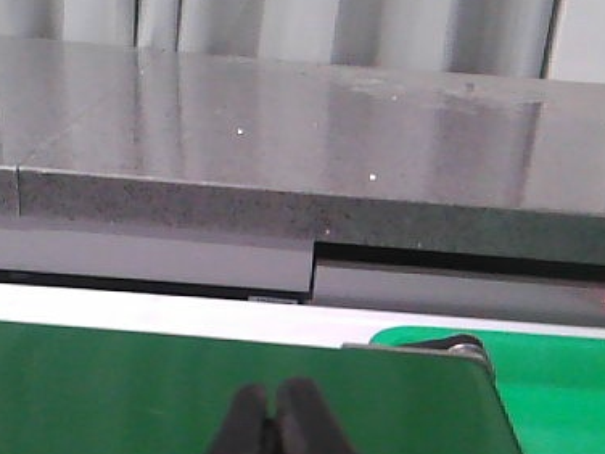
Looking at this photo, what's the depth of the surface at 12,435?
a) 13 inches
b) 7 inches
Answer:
a
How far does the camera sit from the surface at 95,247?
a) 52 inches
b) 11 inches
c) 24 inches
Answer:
c
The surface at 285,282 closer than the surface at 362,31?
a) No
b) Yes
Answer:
b
